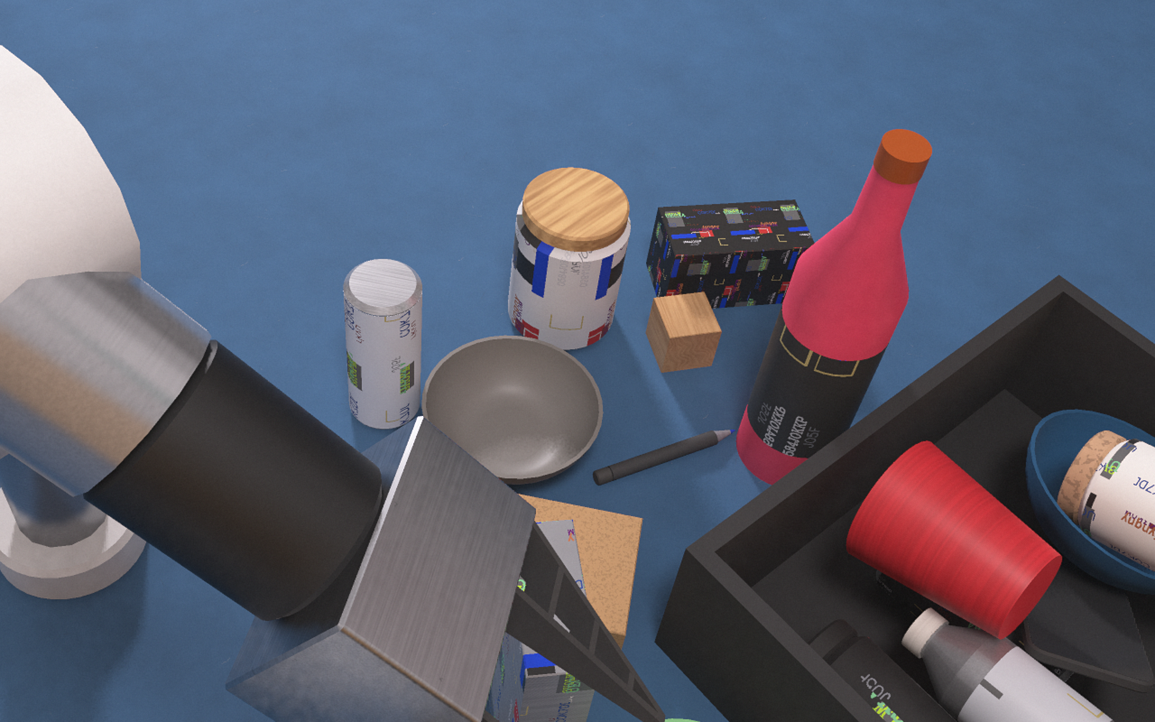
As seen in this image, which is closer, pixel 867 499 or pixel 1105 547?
pixel 867 499

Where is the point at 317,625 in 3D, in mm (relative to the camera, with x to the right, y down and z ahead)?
(-70, 71, 327)

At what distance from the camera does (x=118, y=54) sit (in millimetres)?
1162

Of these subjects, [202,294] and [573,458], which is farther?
[202,294]

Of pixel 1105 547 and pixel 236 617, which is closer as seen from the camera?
pixel 236 617

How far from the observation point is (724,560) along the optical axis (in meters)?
0.763

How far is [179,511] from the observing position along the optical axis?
1.048 feet

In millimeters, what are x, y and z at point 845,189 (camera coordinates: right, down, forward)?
(252, -161, 1152)

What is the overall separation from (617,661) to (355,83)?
861 millimetres

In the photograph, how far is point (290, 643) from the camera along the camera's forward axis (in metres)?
0.332

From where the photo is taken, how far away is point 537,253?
0.908 meters

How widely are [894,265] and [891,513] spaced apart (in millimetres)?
155

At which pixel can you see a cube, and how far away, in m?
(683, 331), 0.953 m

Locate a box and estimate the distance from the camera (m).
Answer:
[727,251], 0.982 m

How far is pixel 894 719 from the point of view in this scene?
2.409ft

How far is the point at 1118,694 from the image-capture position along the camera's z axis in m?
0.835

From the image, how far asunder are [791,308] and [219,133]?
1.897 feet

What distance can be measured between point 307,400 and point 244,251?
0.168 meters

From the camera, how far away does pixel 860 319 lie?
0.778 metres
